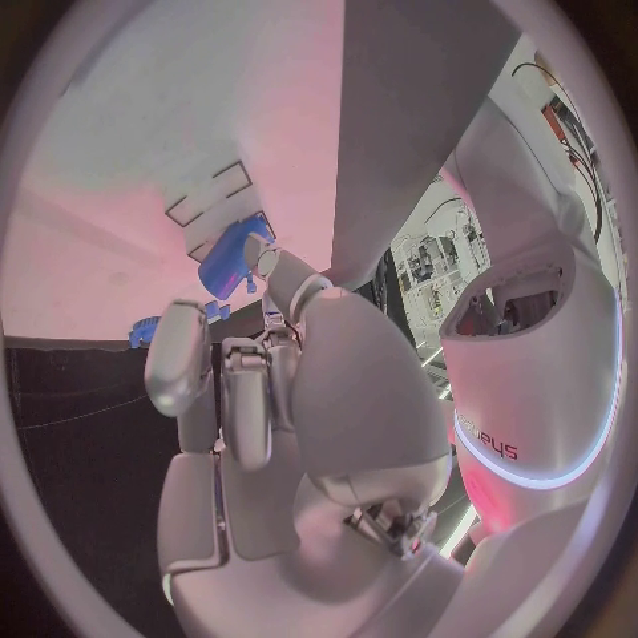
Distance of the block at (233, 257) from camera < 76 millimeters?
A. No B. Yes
A.
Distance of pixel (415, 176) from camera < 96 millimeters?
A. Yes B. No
B.
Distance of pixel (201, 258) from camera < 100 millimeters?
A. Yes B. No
B.
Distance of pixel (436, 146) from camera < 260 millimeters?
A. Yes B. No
A.
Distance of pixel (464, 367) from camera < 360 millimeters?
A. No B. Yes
B.
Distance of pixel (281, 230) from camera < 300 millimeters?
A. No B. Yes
B.
